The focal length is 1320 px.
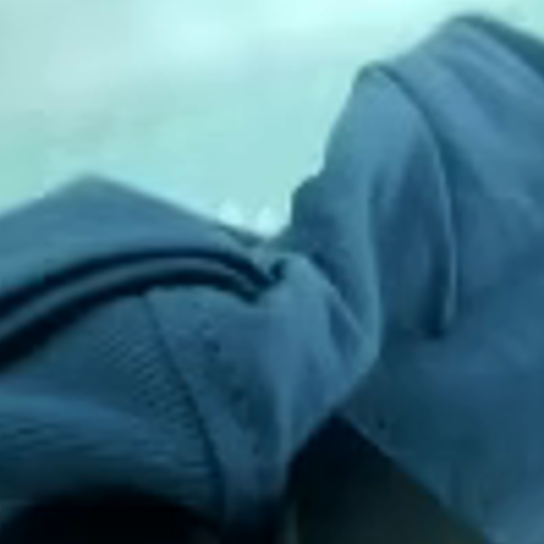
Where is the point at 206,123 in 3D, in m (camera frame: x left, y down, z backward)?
(0.031, -0.070, -0.617)

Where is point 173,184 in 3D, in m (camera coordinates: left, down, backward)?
(0.045, -0.040, -0.596)

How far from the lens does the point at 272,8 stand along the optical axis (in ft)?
2.156

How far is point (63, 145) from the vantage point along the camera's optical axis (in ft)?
1.887

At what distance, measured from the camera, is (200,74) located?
63.4cm

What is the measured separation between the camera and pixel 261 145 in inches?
24.74

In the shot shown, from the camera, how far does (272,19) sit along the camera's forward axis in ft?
2.153

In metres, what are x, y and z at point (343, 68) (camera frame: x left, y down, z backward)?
(-0.036, -0.103, -0.668)

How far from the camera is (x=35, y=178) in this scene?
56.3cm

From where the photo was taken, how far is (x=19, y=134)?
0.573m

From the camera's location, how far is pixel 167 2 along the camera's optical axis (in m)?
0.639

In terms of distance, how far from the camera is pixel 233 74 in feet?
2.094
